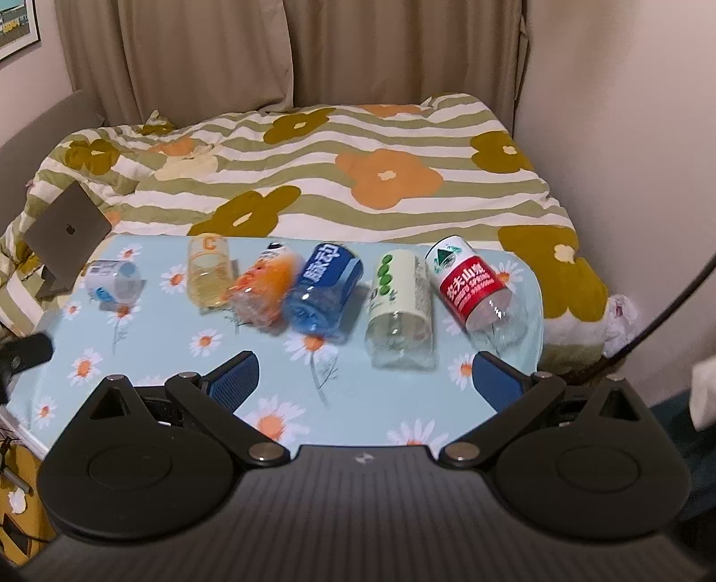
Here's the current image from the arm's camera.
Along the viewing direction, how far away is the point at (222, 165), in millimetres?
Around 989 mm.
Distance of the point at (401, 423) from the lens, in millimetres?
Around 282 mm.
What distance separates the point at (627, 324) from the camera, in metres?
Around 0.587 m.
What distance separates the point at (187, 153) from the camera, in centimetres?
Around 103.7 cm.
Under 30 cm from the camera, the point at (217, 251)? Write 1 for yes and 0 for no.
0
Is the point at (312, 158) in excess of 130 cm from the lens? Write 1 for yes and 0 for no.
0
